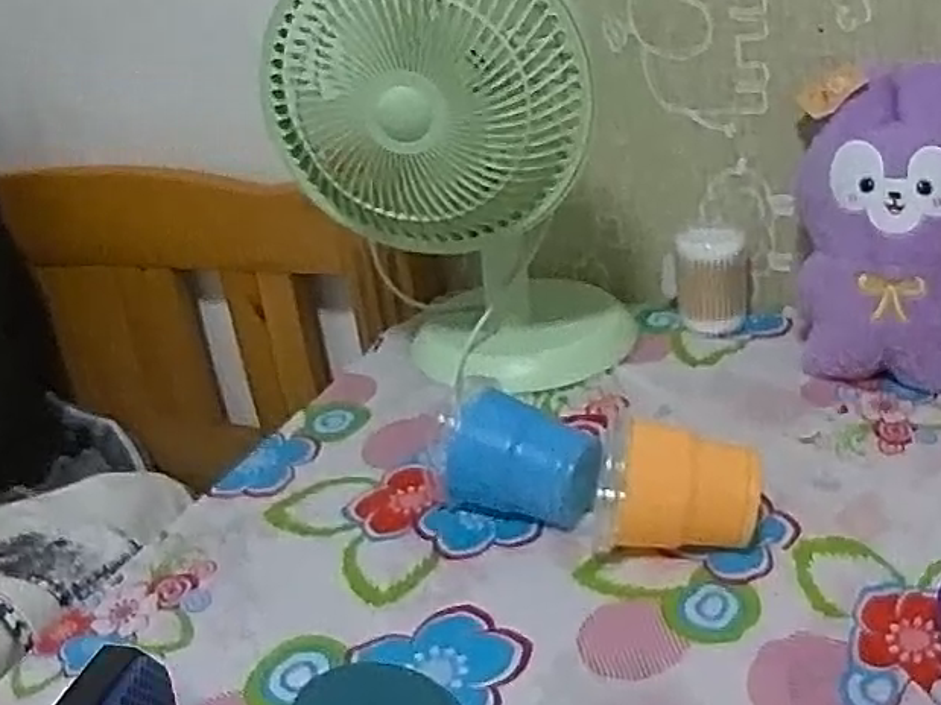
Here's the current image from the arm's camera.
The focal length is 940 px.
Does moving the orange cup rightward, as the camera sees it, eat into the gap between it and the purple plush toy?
yes
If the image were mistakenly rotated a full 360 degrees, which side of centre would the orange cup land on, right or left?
right
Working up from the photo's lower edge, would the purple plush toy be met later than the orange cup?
yes
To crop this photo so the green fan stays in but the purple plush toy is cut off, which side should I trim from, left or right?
right
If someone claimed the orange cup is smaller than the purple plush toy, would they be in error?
no
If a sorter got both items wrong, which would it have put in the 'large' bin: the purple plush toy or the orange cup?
the orange cup
